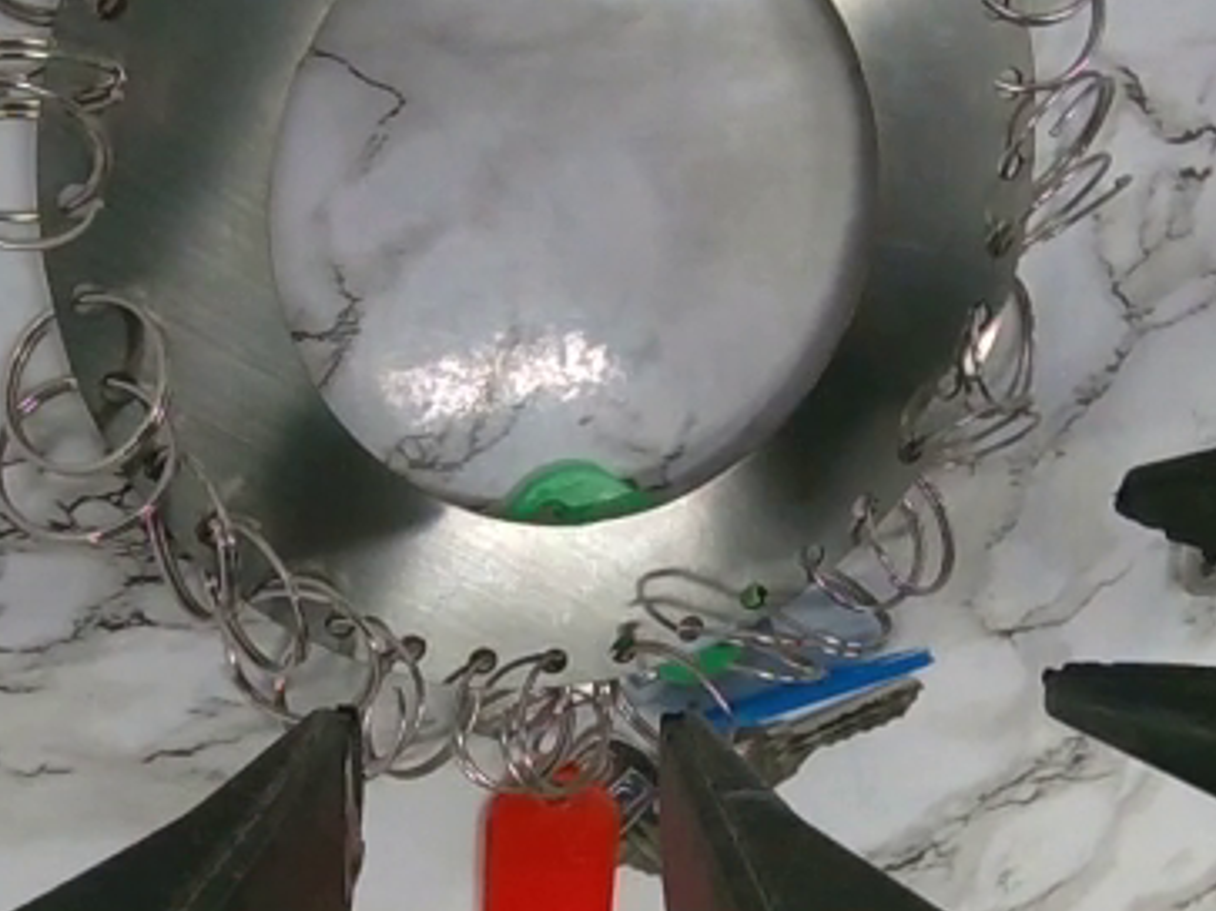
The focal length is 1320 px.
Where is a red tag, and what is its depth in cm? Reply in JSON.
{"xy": [547, 869], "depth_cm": 22.0}
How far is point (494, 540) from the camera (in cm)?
19.6
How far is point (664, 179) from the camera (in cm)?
18.4
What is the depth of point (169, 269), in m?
0.163
